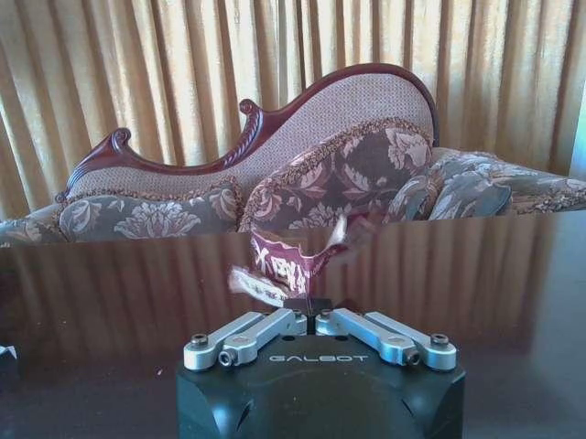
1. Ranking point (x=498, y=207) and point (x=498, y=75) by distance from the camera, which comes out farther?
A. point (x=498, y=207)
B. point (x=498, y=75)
B.
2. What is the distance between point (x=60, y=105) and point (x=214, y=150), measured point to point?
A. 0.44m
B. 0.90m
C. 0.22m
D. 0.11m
B.
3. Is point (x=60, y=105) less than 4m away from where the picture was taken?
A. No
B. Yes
B.
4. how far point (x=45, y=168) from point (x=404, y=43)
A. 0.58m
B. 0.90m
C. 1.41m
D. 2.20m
D.
